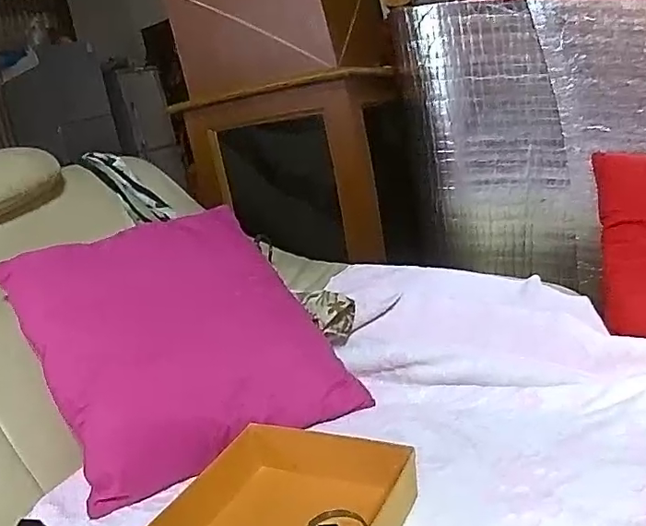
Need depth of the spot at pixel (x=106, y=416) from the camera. ~58.6cm.
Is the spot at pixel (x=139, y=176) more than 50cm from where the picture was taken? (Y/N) Y.
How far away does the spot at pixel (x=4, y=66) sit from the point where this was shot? ~418.2cm.
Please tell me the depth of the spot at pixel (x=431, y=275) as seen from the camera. ~96.2cm.
